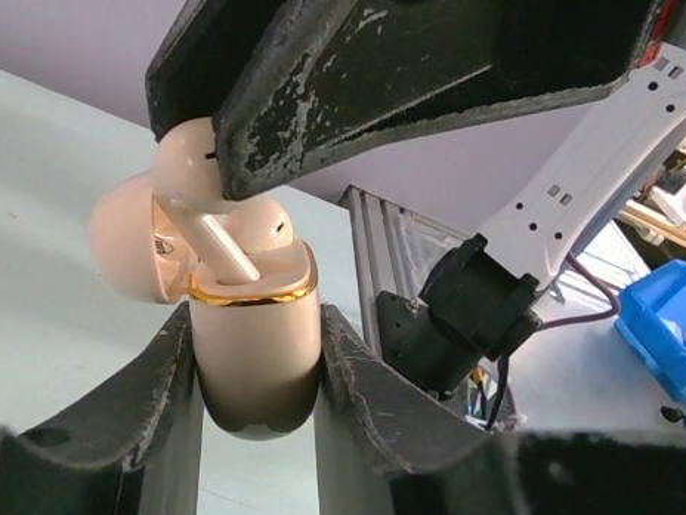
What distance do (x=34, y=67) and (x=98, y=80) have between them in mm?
74

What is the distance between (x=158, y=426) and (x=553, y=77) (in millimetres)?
88

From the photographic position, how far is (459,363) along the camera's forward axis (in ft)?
1.815

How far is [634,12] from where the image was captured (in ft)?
0.363

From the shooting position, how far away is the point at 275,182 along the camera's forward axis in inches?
3.62

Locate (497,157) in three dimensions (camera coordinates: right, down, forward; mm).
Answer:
(191, -126, 821)

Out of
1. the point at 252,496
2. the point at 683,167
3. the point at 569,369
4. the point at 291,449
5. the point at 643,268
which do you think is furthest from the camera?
the point at 683,167

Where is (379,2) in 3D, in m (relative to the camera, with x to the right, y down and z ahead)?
(0.005, -0.035, 0.087)

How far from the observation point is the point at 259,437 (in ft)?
0.364

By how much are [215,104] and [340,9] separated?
0.027 m

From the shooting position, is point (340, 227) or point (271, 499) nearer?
point (271, 499)

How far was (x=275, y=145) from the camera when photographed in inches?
3.46

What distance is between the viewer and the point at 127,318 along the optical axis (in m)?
0.476

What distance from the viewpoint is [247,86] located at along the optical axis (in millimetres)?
83

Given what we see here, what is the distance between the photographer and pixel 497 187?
847mm

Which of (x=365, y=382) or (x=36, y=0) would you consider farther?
(x=36, y=0)

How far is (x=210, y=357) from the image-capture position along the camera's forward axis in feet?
0.344

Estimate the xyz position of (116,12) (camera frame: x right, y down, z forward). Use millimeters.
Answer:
(-252, -272, 674)

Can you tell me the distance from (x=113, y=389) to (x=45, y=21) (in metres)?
0.714

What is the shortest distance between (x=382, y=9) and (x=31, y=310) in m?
0.423

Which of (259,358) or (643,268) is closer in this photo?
(259,358)

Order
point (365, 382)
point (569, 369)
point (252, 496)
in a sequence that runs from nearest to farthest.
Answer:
point (365, 382) → point (252, 496) → point (569, 369)

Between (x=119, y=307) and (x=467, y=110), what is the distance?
42.4 cm
